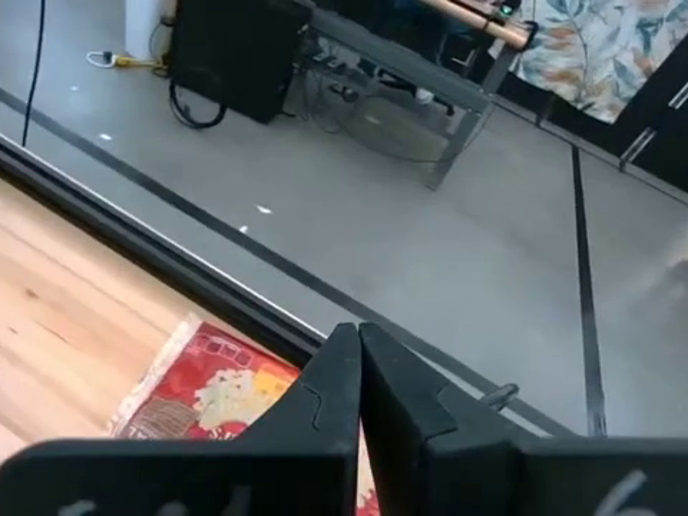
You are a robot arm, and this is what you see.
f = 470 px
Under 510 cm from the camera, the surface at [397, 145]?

Yes.

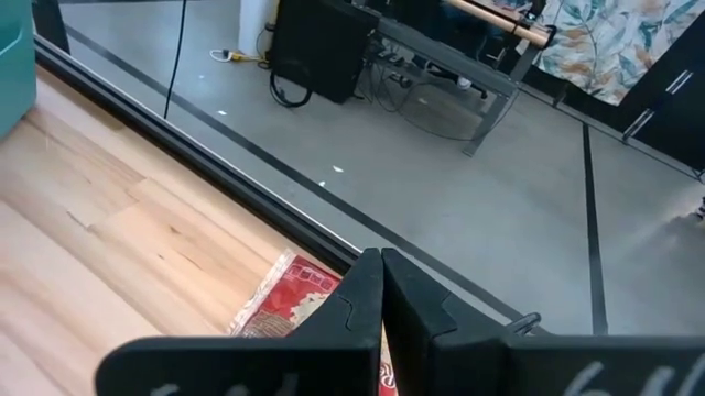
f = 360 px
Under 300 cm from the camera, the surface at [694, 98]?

No.

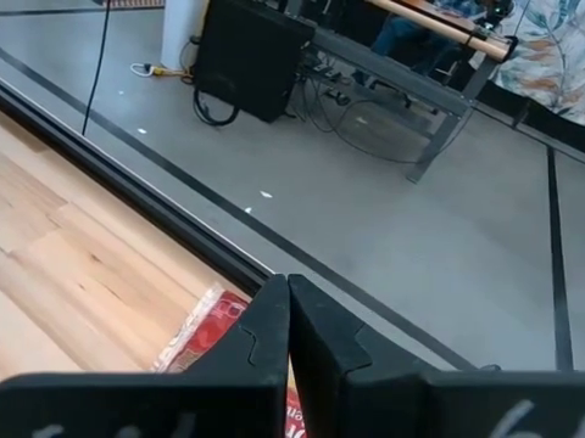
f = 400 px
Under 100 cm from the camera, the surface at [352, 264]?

No.

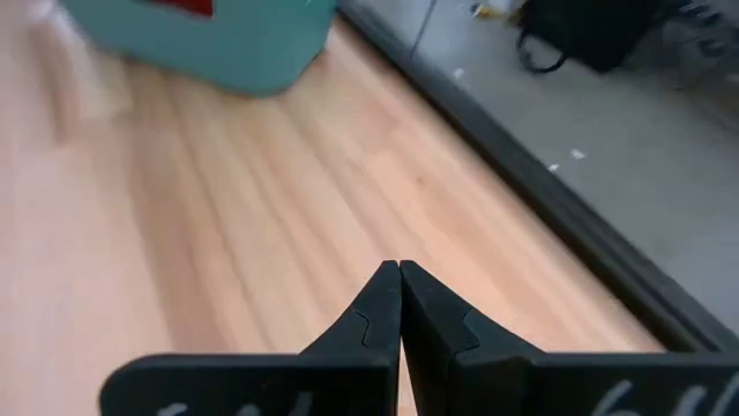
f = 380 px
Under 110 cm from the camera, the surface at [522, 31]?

No.

